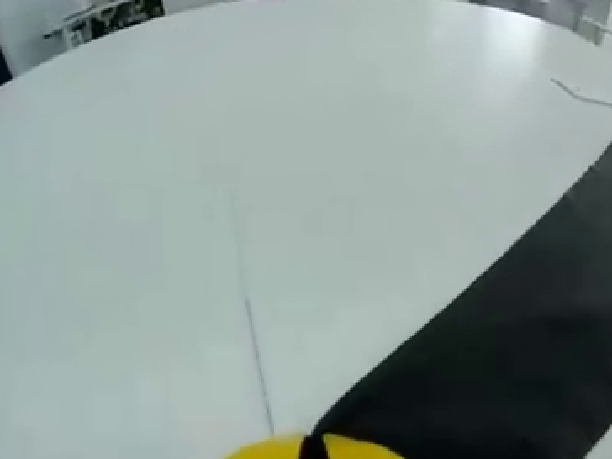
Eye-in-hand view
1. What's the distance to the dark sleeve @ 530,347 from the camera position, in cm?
About 13.4 centimetres.
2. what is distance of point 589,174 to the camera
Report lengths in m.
The depth is 0.228 metres.
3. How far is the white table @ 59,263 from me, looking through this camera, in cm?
The white table @ 59,263 sits about 18.3 centimetres away.
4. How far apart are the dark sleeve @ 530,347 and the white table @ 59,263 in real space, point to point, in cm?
Around 26.6 centimetres.
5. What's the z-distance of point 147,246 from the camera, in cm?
Around 18.7 centimetres.
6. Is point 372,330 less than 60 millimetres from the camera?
No
